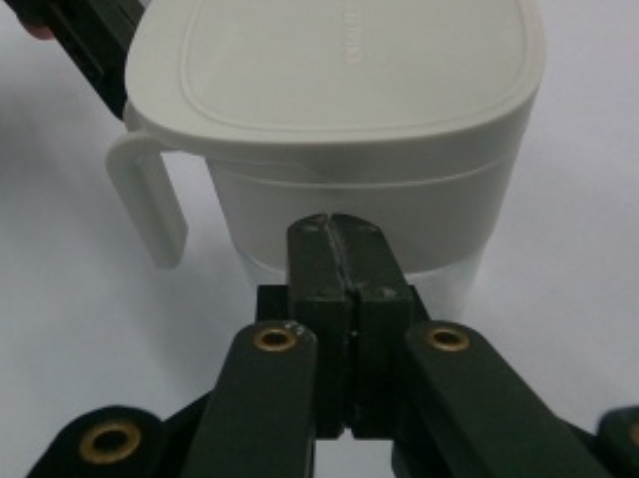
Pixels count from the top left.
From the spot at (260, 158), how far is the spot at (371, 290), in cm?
3.1 cm
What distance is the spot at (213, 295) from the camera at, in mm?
206 mm
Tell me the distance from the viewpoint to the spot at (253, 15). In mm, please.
107 mm
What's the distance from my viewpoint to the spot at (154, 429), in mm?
57 mm
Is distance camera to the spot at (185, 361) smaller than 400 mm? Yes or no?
yes
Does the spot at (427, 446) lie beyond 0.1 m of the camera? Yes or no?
no
